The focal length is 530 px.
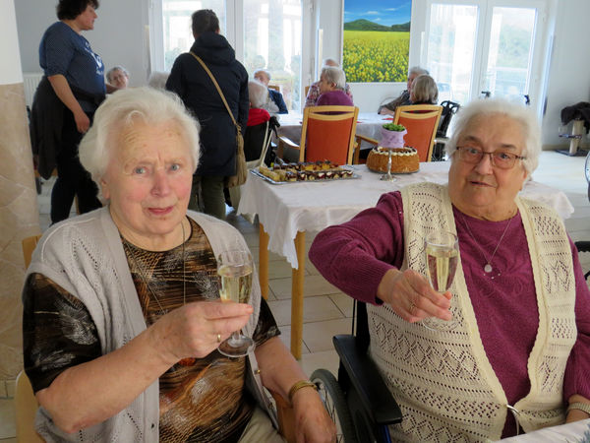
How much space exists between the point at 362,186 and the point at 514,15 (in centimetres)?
757

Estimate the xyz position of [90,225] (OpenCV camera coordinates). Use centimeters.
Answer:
(-46, 1, 119)

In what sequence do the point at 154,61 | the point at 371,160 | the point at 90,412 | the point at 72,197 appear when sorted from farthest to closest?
the point at 154,61
the point at 72,197
the point at 371,160
the point at 90,412

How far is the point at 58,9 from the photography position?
3.24 m

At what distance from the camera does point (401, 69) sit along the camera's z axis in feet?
26.4

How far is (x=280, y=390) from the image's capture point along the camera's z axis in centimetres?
131

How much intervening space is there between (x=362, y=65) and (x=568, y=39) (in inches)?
144

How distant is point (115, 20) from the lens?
6496mm

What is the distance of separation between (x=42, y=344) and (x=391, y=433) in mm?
908

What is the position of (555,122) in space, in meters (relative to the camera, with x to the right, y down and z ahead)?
(4.36, -1.66, 8.85)

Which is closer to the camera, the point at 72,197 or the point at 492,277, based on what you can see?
the point at 492,277

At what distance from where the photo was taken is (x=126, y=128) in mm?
1187

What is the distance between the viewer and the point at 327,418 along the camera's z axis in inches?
49.1

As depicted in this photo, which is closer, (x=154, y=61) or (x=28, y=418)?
(x=28, y=418)

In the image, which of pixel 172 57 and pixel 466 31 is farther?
pixel 466 31

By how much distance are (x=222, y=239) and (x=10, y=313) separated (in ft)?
4.35

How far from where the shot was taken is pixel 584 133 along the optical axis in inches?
338

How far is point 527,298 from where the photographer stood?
4.52ft

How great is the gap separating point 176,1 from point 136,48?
33.2 inches

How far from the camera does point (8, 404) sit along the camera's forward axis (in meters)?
2.20

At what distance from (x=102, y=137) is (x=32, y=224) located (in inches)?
48.5

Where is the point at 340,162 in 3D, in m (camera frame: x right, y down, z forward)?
(0.36, -0.45, 4.11)

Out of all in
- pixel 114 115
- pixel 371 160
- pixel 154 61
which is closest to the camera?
pixel 114 115
